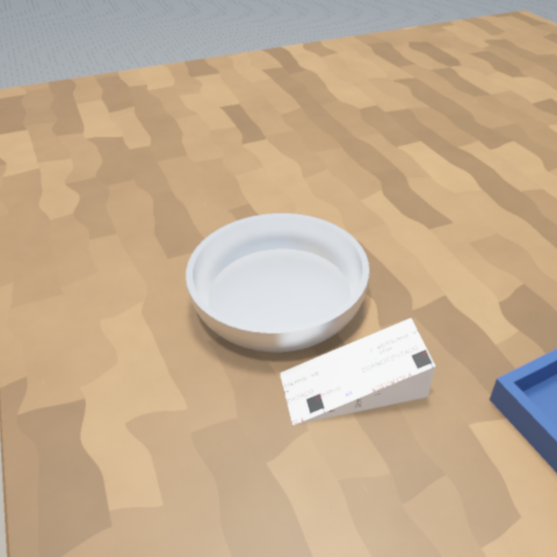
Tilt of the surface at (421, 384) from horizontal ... 90°
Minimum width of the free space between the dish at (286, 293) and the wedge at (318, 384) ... 1.0 centimetres
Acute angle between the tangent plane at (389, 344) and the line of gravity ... 71°
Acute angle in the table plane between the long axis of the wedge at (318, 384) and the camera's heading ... 81°
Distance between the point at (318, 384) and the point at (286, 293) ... 9.1 centimetres
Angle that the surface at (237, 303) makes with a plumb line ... 90°
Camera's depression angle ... 42°
